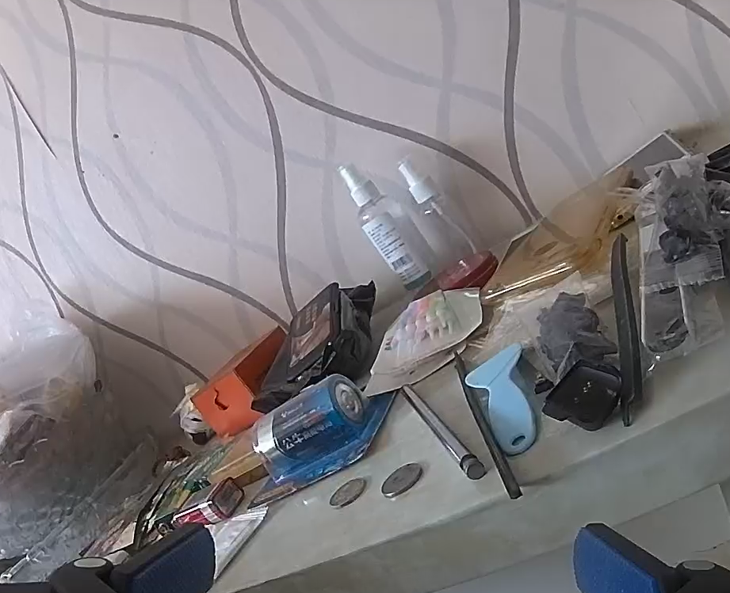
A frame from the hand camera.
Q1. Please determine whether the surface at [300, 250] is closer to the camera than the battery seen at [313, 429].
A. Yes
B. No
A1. B

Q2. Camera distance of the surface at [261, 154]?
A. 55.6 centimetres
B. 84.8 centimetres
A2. A

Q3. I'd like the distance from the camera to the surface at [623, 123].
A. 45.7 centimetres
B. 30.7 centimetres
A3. A

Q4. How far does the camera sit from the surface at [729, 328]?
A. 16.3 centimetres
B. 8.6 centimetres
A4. A

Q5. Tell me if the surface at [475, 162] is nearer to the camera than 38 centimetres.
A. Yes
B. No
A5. B

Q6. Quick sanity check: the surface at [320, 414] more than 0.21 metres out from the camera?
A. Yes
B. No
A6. A

